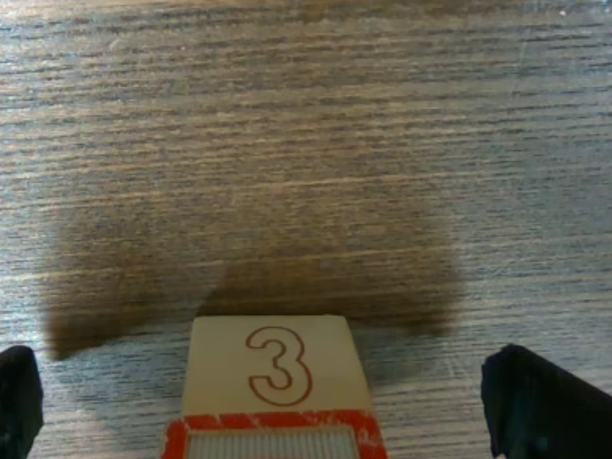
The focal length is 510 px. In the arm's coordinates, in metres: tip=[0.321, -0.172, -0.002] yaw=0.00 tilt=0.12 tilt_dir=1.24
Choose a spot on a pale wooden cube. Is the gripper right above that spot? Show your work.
Pale wooden cube: pixel (273, 379)
Where the gripper would land: (264, 341)
Gap right in the image ≈ 0.001 m
Gap up in the image ≈ 0.007 m (measured parallel to the ground, though from here the point appears below the landing spot)
Image right, in the arm's axes = (cos(yaw), sin(yaw)) = (cos(0.00), sin(0.00)) = (1.000, 0.000)
Image up, in the arm's axes = (-sin(yaw), cos(yaw)) = (0.000, 1.000)
Move = gap right × image right + gap up × image up = 0.001 × (1.000, 0.000) + 0.007 × (0.000, 1.000) = (0.001, 0.007) m
New position = tip + move = (0.321, -0.172) + (0.001, 0.007) = (0.322, -0.165) m
Distance to move = √(0.001² + 0.007²) = 0.007 m
Lined up (within 0.02 m)? 0.007 < 0.02, so yes
